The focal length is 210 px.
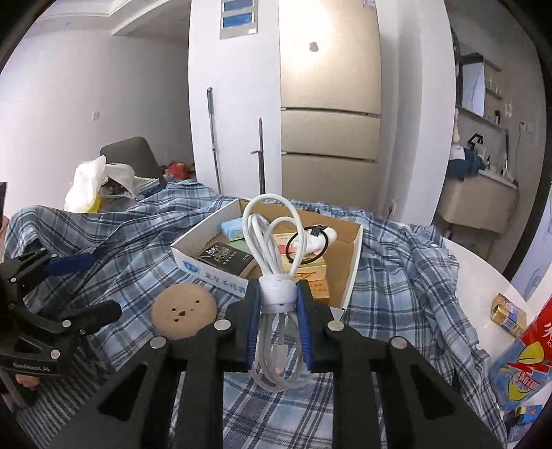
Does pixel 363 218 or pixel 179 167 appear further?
pixel 179 167

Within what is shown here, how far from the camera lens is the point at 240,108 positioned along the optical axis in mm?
1473

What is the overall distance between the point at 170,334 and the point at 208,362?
17.3cm

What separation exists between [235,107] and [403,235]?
1618 mm

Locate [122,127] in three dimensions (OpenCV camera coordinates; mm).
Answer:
(-1995, -1344, 2005)

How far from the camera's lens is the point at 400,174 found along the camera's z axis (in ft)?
4.038

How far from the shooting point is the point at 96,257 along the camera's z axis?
26.3 centimetres

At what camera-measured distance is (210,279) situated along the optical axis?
0.263m

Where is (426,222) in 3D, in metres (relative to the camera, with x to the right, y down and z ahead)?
(1.001, -0.053, 1.141)

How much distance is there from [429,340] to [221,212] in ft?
1.233

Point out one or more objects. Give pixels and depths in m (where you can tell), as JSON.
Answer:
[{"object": "coiled white charging cable", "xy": [273, 242]}, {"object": "small gold box", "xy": [507, 314]}, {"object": "cushion", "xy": [185, 311], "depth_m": 0.215}, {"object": "blue snack bag", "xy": [518, 366]}]

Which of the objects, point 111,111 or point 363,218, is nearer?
point 363,218

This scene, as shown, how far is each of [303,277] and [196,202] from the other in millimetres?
347

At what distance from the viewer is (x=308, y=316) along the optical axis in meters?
0.087

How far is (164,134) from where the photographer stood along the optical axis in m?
2.748

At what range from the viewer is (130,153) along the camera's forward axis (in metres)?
0.861

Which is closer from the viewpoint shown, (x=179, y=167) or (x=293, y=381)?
(x=293, y=381)

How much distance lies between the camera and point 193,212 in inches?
16.10
